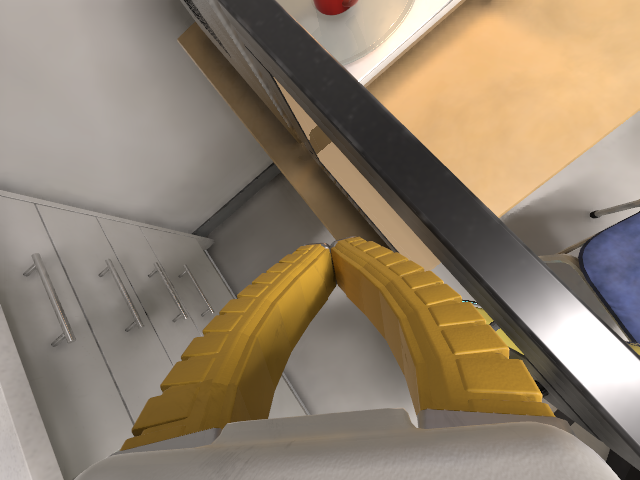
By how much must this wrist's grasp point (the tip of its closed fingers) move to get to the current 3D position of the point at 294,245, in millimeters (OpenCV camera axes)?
(-127, 12, 1101)

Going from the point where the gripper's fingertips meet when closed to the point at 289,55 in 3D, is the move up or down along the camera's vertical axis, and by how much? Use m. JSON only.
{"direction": "up", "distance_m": 0.133}

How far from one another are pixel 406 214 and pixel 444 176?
0.100ft

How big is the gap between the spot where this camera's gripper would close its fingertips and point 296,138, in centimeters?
34.3

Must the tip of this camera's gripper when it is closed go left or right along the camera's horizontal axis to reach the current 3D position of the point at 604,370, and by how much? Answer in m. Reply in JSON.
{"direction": "right", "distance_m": 0.114}

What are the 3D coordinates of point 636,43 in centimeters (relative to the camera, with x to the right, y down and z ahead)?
(44.7, -27.8, 38.6)

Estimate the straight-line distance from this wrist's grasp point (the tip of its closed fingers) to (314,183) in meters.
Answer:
0.323

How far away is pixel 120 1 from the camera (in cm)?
53.2

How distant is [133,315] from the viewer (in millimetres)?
632

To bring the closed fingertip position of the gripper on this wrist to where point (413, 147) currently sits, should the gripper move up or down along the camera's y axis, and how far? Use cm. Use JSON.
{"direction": "up", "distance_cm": 6.5}

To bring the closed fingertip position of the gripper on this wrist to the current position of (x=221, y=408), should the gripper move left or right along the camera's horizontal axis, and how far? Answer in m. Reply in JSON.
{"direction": "left", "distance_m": 0.033}

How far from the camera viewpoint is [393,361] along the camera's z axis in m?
1.101

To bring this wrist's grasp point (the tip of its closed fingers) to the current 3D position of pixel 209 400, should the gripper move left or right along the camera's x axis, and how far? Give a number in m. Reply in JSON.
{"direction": "left", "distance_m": 0.036}

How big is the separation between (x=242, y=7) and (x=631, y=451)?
0.323 m

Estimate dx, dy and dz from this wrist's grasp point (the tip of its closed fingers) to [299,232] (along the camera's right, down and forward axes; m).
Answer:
(-0.104, -0.049, 1.104)

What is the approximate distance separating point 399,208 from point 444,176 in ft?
0.108

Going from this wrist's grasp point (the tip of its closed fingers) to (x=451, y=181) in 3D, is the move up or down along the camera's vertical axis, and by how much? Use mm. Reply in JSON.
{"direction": "up", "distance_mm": 44}

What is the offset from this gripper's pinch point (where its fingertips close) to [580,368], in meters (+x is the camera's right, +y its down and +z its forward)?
(0.105, 0.042, -0.049)

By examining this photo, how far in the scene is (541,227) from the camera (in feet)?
3.429

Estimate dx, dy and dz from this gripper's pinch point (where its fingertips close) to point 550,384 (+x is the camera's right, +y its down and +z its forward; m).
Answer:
(0.124, 0.069, -0.011)
